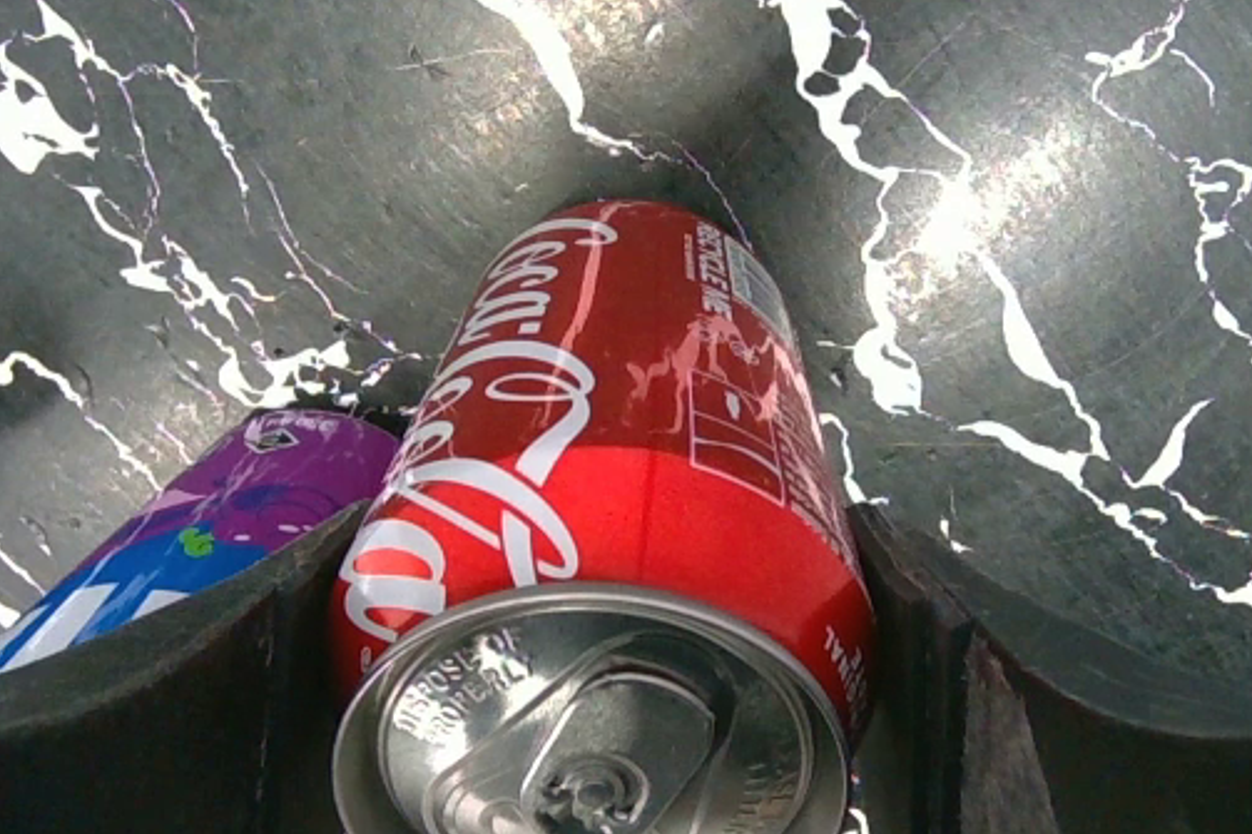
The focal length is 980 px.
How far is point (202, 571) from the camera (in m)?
0.158
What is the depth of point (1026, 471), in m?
0.214
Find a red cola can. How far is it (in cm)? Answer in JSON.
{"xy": [603, 611], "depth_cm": 9.4}
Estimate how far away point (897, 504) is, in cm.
21.9
